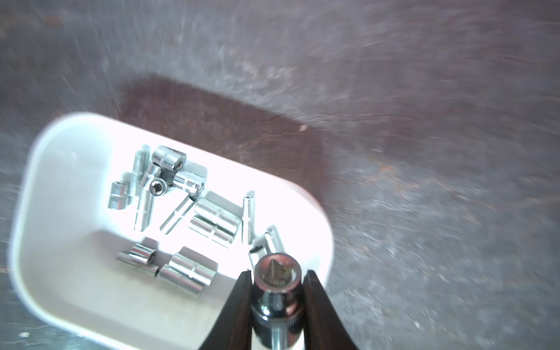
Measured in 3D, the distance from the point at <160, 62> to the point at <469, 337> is 43 centimeters.
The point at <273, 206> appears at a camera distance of 21 centimeters.
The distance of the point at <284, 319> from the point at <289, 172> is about 15 centimeters.
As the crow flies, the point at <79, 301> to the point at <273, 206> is 20 centimeters.
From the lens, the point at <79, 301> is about 18 centimeters away.
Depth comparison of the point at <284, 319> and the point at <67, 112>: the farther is the point at <67, 112>.
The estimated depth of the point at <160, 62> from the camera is 21 centimeters.
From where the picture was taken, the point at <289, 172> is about 21 centimeters away.
